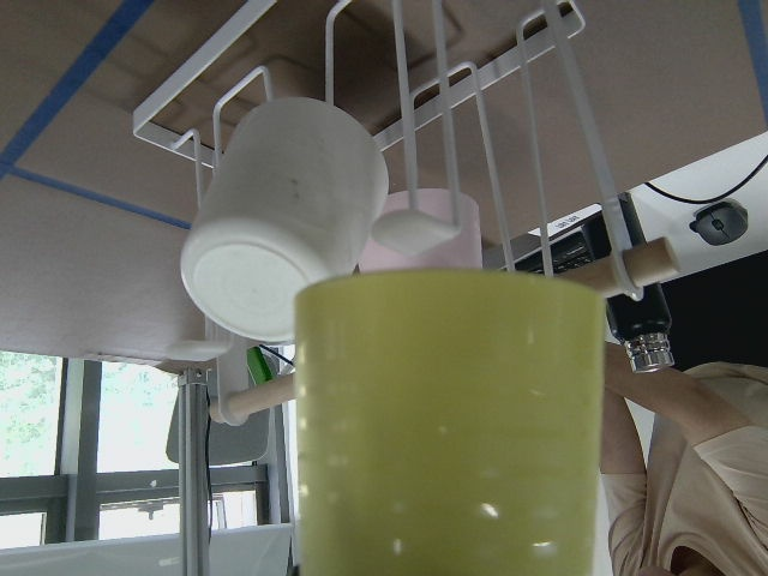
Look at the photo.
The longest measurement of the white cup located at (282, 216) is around 103 mm.
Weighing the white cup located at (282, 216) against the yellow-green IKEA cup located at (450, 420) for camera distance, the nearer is the yellow-green IKEA cup.
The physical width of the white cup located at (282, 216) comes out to 62 mm.
